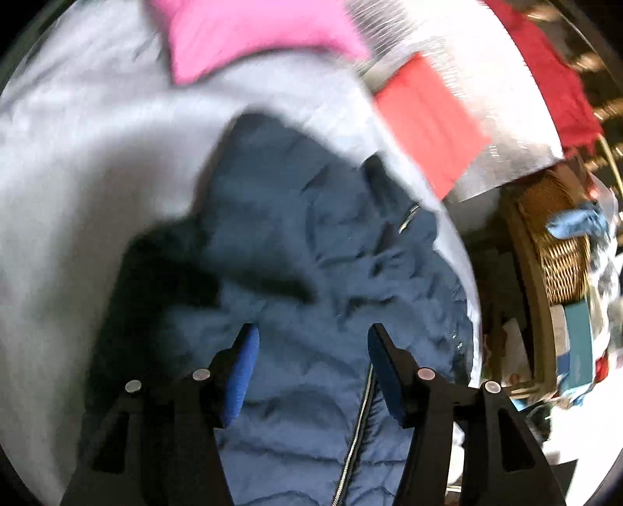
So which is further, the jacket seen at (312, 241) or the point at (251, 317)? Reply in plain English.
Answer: Farther: the jacket seen at (312, 241)
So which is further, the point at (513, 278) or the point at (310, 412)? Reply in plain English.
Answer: Farther: the point at (513, 278)
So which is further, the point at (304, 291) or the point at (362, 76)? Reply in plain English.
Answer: Farther: the point at (362, 76)
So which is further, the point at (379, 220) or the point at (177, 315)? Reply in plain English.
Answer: Farther: the point at (379, 220)
